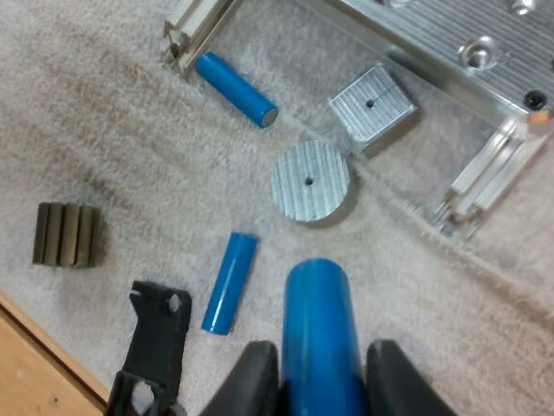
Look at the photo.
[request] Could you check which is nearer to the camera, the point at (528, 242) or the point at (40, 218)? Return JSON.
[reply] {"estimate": "point at (528, 242)"}
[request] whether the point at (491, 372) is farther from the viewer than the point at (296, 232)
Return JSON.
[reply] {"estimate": false}
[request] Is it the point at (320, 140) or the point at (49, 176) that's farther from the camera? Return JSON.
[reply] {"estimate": "point at (49, 176)"}
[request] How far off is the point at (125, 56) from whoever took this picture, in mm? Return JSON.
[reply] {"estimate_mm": 433}
